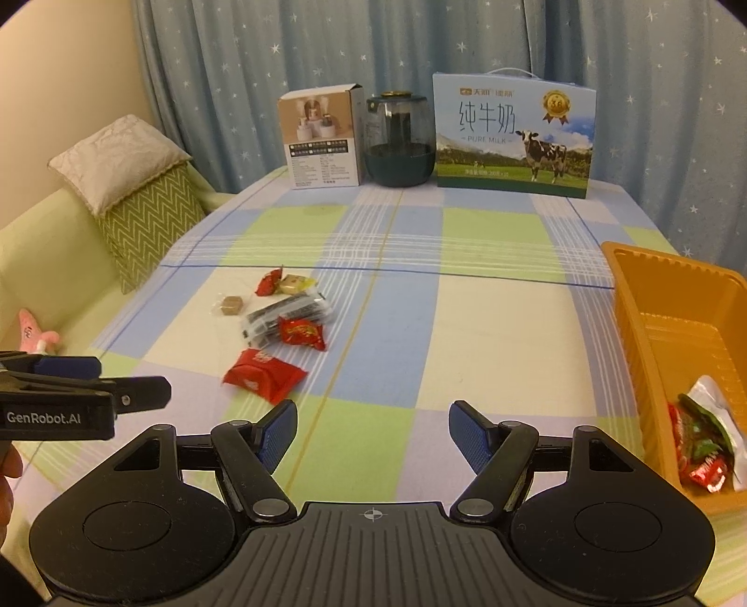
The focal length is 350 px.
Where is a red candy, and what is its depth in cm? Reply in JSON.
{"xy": [300, 332], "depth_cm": 30.2}
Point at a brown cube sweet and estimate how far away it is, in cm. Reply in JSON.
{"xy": [231, 304], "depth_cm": 36.2}
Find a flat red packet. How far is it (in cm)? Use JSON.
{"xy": [264, 375], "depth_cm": 26.8}
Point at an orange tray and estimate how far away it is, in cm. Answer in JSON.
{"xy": [627, 298], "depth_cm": 22.8}
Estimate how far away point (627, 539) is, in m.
0.040
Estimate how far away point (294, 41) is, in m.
0.752
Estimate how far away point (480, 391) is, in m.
0.261
